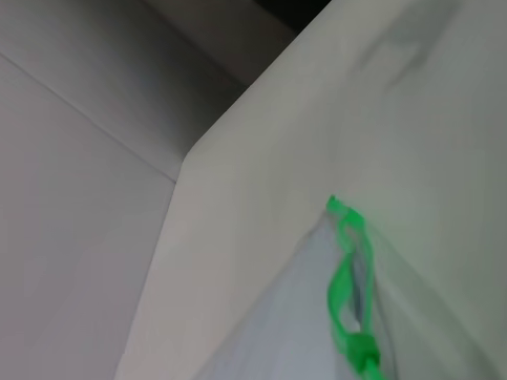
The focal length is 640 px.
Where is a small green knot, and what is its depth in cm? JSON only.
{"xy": [362, 352], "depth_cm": 30.9}
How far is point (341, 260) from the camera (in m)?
0.376
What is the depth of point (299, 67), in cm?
69.2
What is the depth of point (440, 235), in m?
0.320
